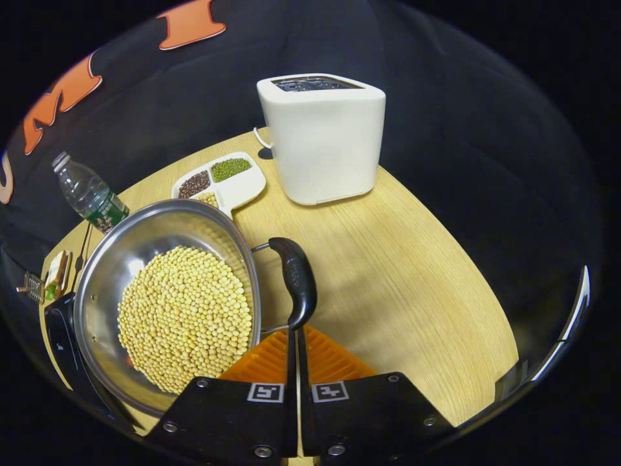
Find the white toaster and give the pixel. (323,136)
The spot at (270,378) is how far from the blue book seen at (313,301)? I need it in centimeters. The camera can't see the blue book from here.
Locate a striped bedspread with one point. I can't see the striped bedspread here.
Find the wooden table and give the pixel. (405,277)
